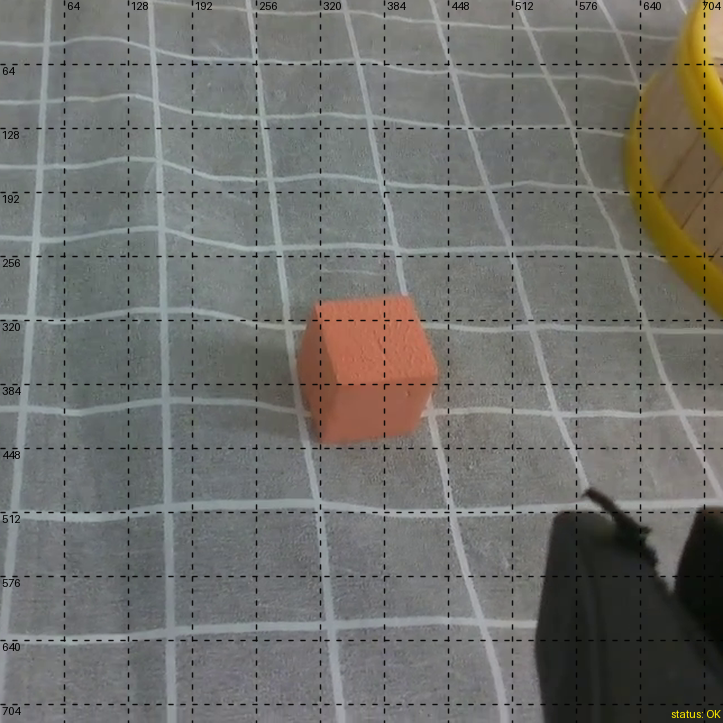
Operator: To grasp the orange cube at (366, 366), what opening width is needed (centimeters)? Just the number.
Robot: 4.9
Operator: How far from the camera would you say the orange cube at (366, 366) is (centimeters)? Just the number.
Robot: 32.5
